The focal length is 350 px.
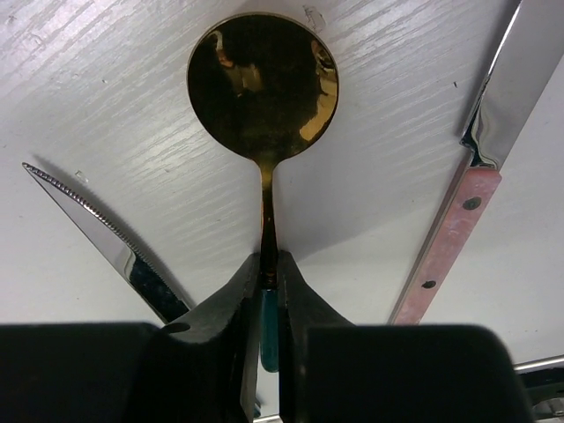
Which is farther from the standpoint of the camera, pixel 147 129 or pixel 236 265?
pixel 236 265

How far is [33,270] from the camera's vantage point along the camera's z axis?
0.507 ft

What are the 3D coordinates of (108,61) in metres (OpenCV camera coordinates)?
(-0.047, -0.041, 0.092)

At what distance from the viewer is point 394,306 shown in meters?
0.178

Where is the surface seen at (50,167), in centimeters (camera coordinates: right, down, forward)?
(-7.8, -1.6, 11.6)

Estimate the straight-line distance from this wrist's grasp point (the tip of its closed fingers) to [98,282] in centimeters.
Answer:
8.3

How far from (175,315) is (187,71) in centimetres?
12.3

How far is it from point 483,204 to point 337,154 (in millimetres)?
58

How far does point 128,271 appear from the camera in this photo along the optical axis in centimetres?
15.2

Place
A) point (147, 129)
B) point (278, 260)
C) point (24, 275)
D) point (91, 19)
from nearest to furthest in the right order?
1. point (91, 19)
2. point (147, 129)
3. point (278, 260)
4. point (24, 275)

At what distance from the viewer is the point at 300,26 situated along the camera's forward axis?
8.5 centimetres

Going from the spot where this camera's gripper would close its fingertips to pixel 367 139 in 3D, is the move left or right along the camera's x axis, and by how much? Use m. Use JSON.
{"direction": "right", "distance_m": 0.032}

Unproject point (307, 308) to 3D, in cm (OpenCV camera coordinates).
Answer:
(0.6, 2.3, 8.6)

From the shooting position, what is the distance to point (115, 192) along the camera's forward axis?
0.123 m

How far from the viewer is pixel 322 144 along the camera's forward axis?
0.110 meters

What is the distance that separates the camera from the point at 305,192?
0.124 m

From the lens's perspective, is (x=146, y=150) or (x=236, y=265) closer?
(x=146, y=150)

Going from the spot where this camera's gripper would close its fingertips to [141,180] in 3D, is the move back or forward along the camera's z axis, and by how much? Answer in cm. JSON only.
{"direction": "back", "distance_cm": 3.0}

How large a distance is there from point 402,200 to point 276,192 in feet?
0.151

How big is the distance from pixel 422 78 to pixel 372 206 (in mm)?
48

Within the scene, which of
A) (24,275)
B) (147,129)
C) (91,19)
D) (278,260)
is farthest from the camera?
(24,275)

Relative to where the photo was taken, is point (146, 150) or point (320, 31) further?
point (146, 150)

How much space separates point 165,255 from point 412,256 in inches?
4.17

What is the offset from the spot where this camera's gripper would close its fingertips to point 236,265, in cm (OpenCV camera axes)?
(-1.5, 0.3, 0.4)

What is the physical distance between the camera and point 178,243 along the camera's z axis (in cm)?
14.2

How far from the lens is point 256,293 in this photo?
0.097 metres

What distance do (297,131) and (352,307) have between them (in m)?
0.108
